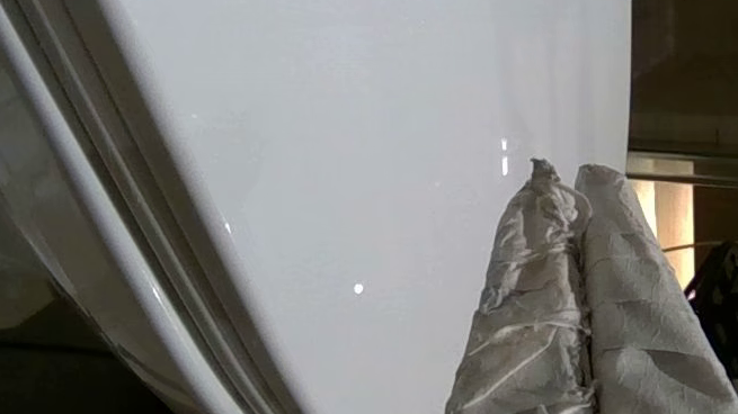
viewer distance to point <436, 159> (centimeters): 34
depth order point <180, 309> vs point <406, 177> - farther: point <406, 177>
nearer of point <465, 87> and point <311, 169>: point <311, 169>
d(point <311, 169>, point <406, 177>) (centimeters): 6
camera range to point <394, 359> (centimeters): 33
estimated depth of point <379, 245> (centimeters): 32
point <379, 245> to point <180, 309> straight line (centimeters): 9
